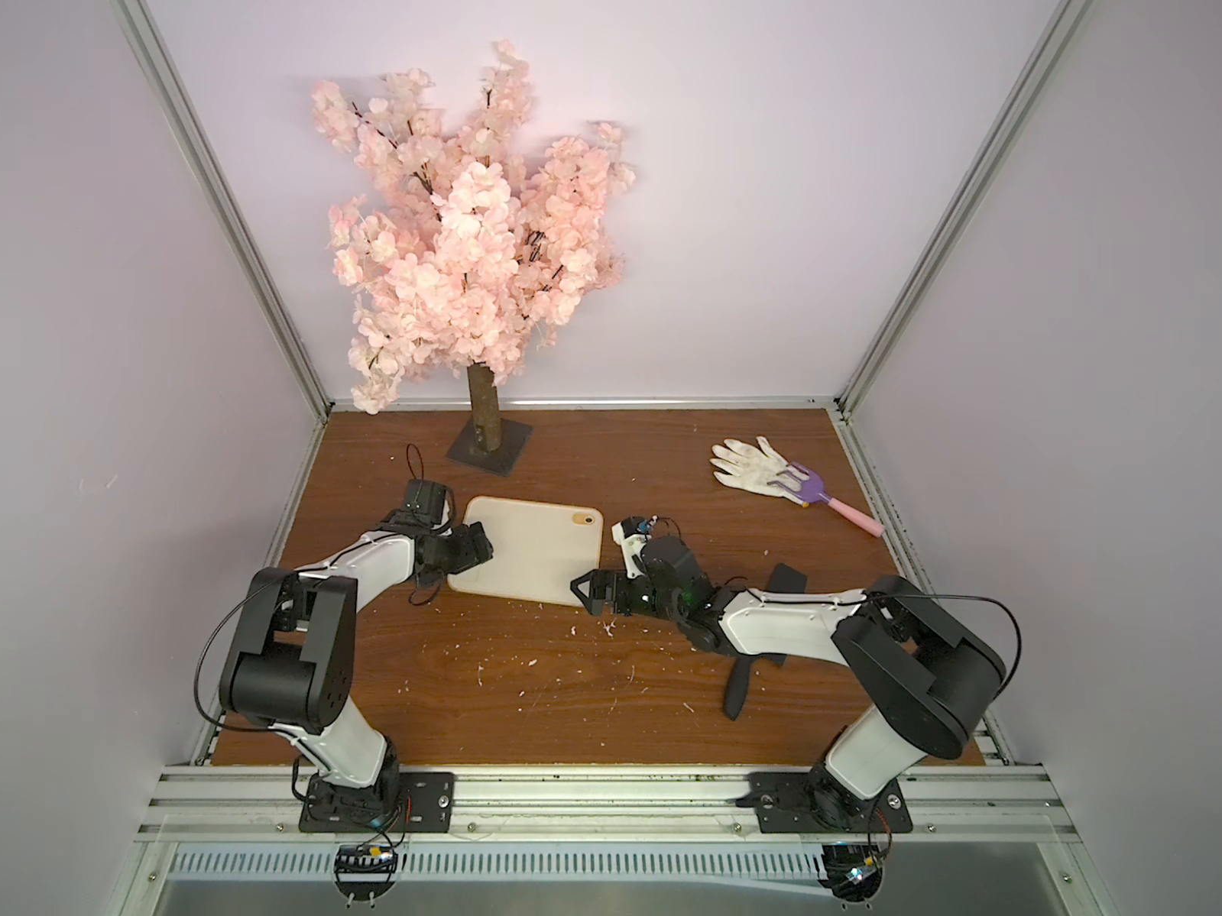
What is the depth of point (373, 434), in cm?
118.4
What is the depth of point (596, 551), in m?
0.990
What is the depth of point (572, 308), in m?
0.821
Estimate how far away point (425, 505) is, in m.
0.776
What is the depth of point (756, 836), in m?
0.728
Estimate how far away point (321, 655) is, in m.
0.472
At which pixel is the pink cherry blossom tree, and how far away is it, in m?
(460, 288), 0.658 m
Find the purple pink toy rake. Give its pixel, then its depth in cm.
(812, 490), 106.8 cm
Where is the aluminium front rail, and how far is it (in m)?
(590, 806), 0.760 m
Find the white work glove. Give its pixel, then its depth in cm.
(740, 466), 112.2 cm
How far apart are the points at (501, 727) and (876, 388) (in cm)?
101.2
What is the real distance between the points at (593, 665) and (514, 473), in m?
0.415
